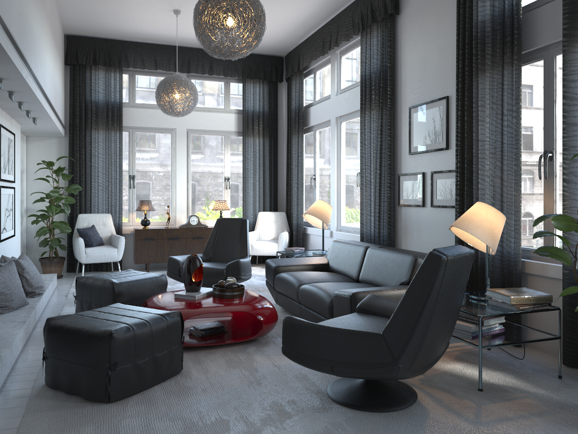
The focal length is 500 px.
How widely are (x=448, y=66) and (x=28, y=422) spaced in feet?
13.0

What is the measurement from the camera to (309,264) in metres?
4.85

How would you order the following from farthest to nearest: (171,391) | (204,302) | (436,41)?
(436,41)
(204,302)
(171,391)

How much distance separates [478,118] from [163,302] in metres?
2.75

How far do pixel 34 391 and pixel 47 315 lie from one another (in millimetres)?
1915

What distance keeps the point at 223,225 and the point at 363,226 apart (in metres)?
1.57

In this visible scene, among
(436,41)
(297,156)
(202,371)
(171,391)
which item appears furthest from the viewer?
(297,156)

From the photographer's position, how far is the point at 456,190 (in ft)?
13.5

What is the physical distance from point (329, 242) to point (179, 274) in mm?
2318

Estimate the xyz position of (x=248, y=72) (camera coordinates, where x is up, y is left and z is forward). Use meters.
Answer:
(1.93, 0.64, 7.77)

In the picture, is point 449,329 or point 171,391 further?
point 171,391

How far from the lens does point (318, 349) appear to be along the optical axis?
2.39 metres

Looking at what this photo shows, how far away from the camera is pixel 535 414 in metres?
2.41

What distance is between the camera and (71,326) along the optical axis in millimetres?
2694

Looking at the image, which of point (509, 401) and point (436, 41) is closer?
point (509, 401)

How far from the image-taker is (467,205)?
396 centimetres

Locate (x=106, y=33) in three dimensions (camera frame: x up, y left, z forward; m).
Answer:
(2.25, 2.51, 6.91)

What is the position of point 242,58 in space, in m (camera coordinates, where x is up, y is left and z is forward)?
(2.14, 0.71, 7.73)

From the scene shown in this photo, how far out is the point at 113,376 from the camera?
254cm

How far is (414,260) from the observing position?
3663mm

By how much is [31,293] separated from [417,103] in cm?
398

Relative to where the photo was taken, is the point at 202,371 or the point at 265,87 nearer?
the point at 202,371

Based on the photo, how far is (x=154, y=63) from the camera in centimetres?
728
